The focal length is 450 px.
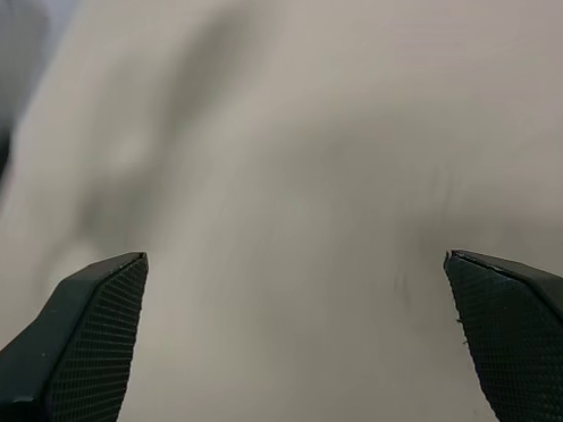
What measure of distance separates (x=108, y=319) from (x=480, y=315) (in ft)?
0.231

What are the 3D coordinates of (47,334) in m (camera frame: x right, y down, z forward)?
(-0.034, 0.018, 0.061)

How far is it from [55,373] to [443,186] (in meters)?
0.134

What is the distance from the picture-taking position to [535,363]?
7.4 cm

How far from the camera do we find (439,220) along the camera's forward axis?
149 mm

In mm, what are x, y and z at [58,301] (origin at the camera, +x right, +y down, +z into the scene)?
(-36, 15, 68)

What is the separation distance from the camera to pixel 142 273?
3.91 inches

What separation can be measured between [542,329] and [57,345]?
0.240 ft

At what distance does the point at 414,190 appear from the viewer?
16.1cm

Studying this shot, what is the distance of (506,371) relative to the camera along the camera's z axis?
81 millimetres

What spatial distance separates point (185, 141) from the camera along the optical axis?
28.7 cm

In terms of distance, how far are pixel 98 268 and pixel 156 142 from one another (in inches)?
9.40

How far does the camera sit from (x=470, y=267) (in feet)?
0.307

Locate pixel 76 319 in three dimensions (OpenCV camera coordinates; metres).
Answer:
(-0.031, 0.016, 0.064)

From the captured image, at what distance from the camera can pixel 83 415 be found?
62 mm

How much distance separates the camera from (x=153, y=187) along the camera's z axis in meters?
0.290
